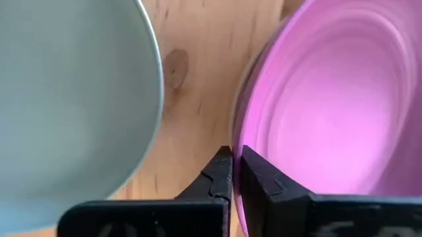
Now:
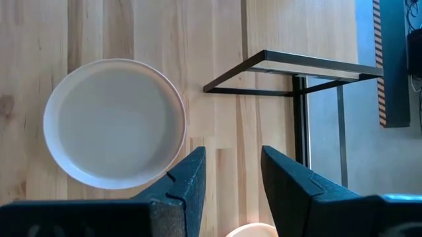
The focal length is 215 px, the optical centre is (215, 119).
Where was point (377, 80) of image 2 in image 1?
out of view
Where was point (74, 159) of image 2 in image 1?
hidden
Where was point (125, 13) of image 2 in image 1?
out of view
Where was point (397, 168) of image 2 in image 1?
out of view
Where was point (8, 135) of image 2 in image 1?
[175, 126]
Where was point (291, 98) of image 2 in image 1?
out of view
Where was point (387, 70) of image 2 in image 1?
out of view
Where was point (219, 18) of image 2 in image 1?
out of view
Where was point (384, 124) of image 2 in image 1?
out of view
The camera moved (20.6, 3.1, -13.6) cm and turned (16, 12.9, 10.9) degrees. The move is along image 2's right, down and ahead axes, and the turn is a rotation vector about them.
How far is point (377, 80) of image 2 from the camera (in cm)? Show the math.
Match in image 1: out of view, so can't triangulate
Depth ≈ 194.5 cm
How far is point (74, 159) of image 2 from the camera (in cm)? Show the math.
Match in image 1: hidden, so can't triangulate
Depth ≈ 29.3 cm
